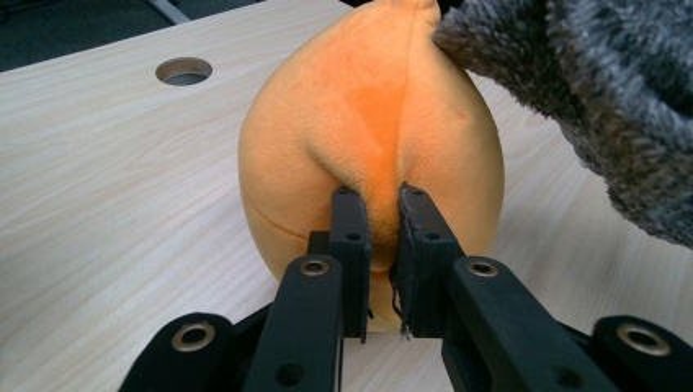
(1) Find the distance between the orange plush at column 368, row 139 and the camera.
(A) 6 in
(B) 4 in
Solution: B
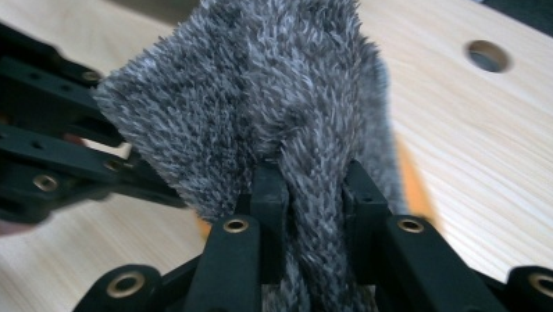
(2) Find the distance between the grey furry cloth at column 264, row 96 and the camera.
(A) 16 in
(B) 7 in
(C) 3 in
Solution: C
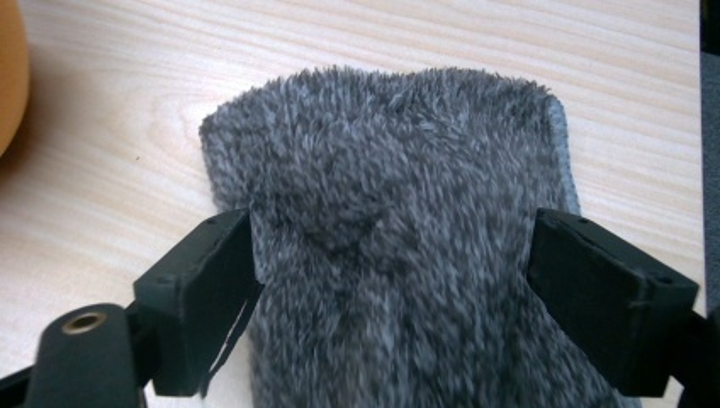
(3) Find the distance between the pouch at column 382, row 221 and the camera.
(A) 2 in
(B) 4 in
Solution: B
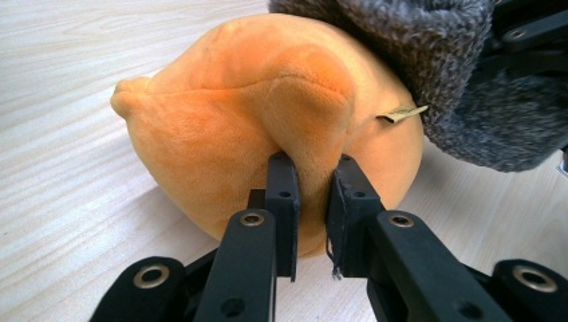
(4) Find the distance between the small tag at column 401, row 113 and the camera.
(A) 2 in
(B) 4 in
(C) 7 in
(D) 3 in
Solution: B
